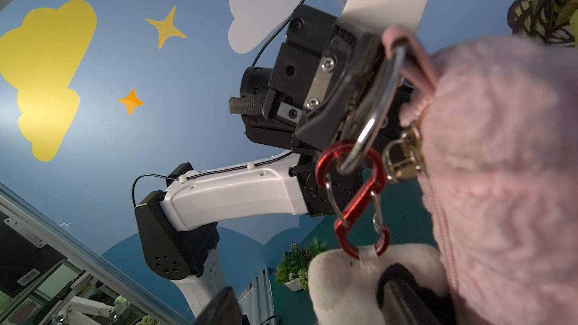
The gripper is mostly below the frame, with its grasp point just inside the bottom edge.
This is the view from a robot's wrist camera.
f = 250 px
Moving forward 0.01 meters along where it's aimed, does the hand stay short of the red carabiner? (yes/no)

Yes.

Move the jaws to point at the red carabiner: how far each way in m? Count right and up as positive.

[0.020, 0.013]

